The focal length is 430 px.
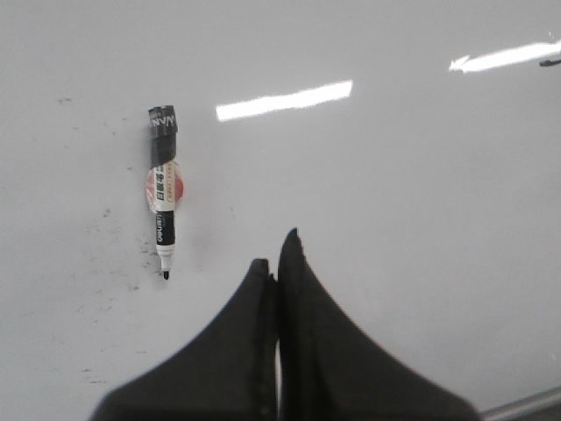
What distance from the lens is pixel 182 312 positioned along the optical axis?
1.265ft

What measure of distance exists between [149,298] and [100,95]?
0.580 ft

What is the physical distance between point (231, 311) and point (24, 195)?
323mm

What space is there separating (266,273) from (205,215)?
0.269m

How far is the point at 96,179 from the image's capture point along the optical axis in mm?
357

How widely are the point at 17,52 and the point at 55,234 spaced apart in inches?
5.73

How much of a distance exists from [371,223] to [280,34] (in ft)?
0.623

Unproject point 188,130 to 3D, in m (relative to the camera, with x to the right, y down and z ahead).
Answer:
(-0.079, -0.052, 0.367)

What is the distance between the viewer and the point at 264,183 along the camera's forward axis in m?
0.385

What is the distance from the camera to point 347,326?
0.085m

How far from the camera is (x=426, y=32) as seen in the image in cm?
39.1

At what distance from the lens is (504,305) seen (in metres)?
0.439

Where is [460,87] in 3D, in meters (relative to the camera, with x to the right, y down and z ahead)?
(0.168, -0.097, 0.404)

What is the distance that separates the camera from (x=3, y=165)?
0.343 m

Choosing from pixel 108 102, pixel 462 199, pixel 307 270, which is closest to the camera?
pixel 307 270

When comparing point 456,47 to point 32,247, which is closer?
point 32,247

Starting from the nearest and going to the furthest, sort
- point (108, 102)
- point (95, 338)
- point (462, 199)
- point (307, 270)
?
point (307, 270), point (108, 102), point (95, 338), point (462, 199)

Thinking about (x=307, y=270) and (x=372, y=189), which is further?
(x=372, y=189)

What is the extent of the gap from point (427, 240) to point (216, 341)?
1.228ft

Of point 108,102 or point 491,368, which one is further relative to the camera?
point 491,368

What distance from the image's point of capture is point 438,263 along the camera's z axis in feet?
1.388

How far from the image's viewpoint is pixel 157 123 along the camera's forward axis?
13.09 inches

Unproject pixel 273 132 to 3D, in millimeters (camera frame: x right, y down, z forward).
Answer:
(-7, -52, 380)
